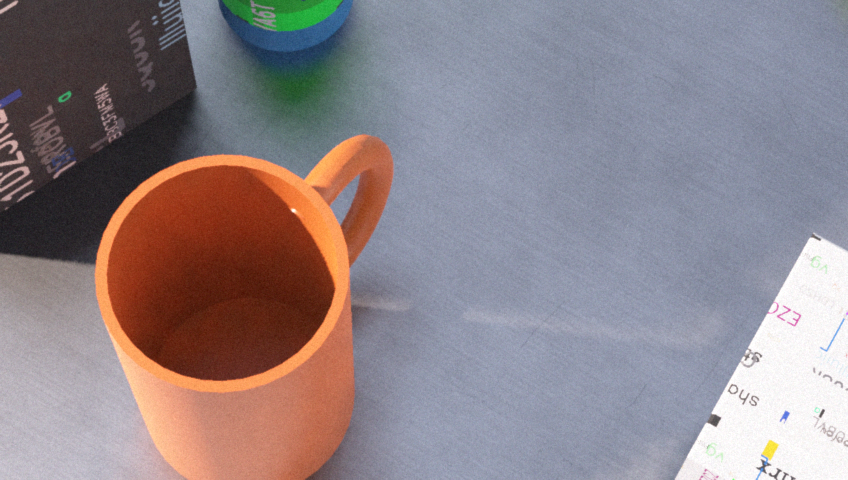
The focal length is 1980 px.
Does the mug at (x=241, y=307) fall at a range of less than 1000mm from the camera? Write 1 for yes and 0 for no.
1
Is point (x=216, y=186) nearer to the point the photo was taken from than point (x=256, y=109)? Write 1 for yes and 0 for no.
1
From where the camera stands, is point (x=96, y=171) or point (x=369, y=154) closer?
Point (x=369, y=154)
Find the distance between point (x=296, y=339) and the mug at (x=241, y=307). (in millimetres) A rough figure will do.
Approx. 21mm
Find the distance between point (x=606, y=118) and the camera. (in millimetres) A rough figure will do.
Approx. 660mm
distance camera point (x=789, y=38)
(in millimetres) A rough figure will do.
Approx. 672mm
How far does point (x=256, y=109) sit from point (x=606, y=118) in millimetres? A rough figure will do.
Approx. 116mm
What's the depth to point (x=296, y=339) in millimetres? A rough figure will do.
Approx. 625mm
